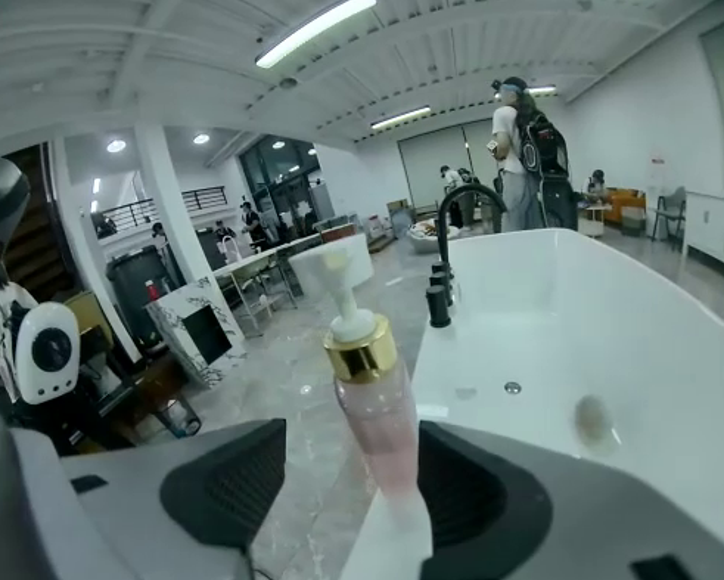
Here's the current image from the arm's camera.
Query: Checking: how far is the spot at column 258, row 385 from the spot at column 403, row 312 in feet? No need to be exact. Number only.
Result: 4
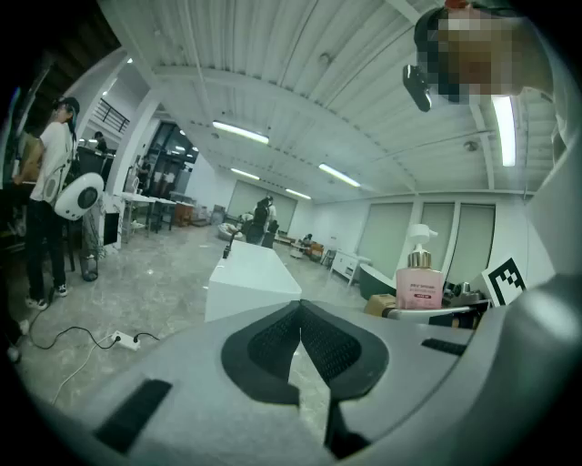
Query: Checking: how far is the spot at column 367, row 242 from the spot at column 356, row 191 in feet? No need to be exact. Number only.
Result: 6
